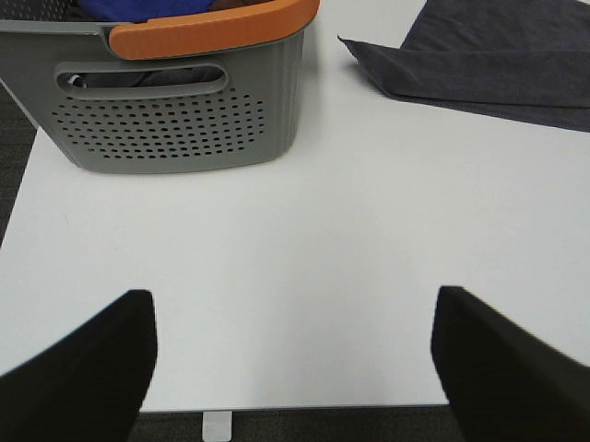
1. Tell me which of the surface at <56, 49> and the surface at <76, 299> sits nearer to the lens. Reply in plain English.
Looks like the surface at <56, 49>.
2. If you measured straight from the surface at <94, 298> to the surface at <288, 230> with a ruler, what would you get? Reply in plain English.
My estimate is 17.8 cm.
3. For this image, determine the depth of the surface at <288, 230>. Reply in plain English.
The surface at <288, 230> sits about 42.8 cm away.
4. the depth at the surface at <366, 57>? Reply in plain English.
Roughly 49.1 cm from the viewpoint.
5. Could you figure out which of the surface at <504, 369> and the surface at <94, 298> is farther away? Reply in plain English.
The surface at <94, 298> is further away.
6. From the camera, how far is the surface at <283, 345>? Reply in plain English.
The depth is 37.5 cm.
